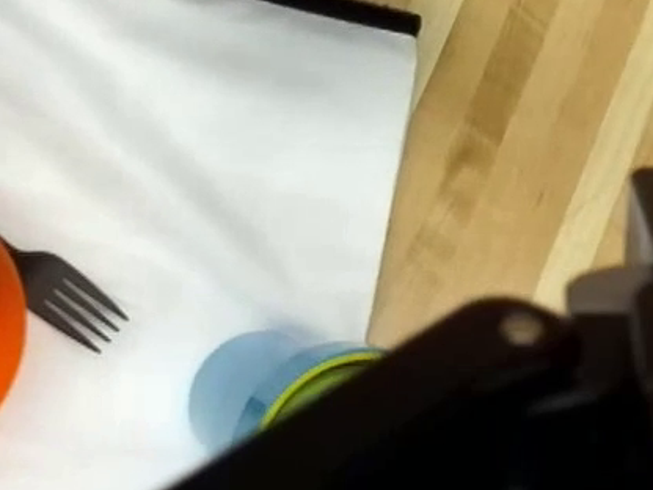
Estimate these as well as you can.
d(pixel x=255, y=231, pixel x=228, y=385) (m) = 0.080
depth to pixel x=115, y=58 (m) = 0.544
pixel x=562, y=234 depth value (m) = 0.621
depth at pixel x=280, y=11 (m) = 0.566
